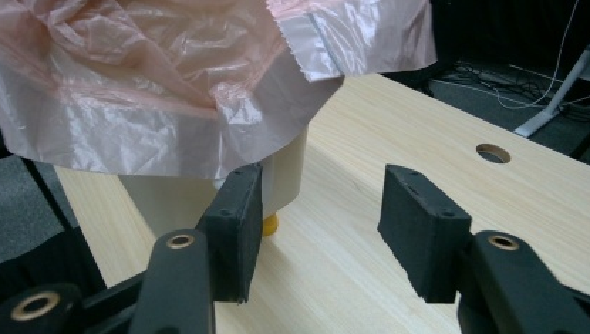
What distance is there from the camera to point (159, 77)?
12.0cm

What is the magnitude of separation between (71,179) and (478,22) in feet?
7.907

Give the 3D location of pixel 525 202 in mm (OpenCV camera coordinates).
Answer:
(300, 46, 398)

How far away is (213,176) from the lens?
0.422ft

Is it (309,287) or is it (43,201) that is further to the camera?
(43,201)

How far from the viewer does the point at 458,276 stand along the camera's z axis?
0.074 m

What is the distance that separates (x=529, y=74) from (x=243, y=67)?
8.006 feet

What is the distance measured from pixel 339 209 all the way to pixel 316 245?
60 mm

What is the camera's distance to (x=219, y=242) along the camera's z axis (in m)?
0.072

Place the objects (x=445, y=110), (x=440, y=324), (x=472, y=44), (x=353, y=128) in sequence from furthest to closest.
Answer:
(x=472, y=44), (x=445, y=110), (x=353, y=128), (x=440, y=324)

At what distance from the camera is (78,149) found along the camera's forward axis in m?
0.107

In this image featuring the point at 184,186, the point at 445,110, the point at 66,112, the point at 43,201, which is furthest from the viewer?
the point at 43,201

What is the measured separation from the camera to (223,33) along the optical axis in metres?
0.123

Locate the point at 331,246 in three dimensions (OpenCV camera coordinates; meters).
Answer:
(0.041, 0.088, 0.340)

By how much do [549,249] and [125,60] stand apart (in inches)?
17.31

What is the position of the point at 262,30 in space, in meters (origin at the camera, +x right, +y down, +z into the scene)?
(-0.013, -0.054, 0.122)

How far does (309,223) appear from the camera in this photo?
362mm

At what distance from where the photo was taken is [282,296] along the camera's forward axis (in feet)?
0.974

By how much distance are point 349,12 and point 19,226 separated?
4.741ft

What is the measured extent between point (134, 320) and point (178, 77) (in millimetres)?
96

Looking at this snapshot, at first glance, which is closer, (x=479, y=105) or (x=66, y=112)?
(x=66, y=112)

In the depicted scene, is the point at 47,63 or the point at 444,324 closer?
the point at 47,63

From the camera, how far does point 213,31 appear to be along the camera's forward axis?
0.403 feet
